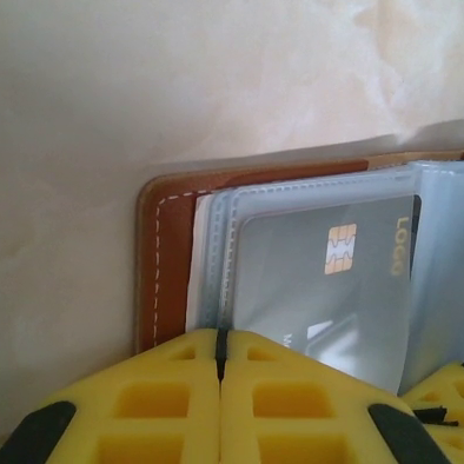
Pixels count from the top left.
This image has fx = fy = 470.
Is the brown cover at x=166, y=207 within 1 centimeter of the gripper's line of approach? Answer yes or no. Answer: No.
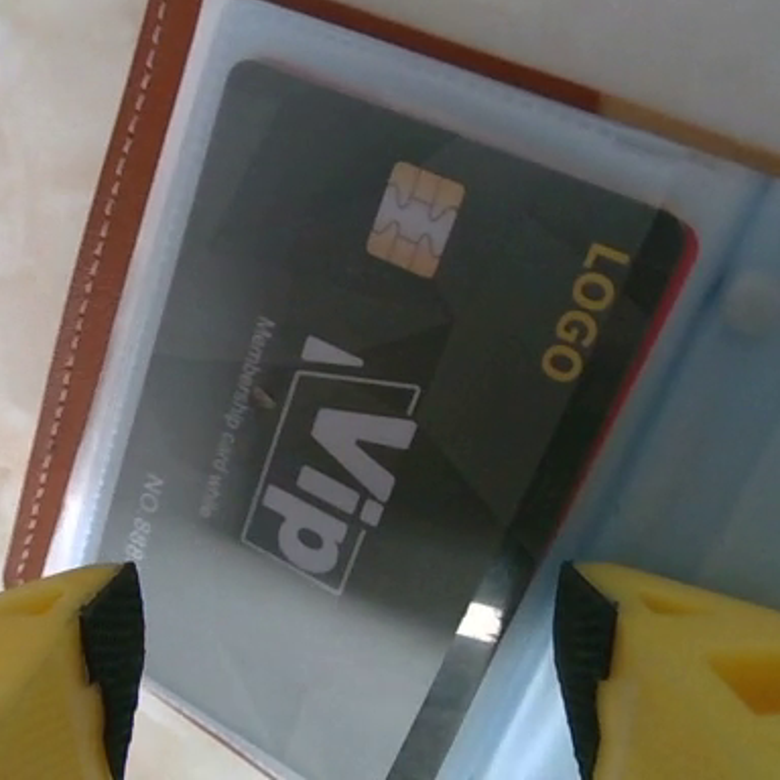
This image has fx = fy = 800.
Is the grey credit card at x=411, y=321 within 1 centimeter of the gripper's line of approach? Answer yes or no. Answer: No.
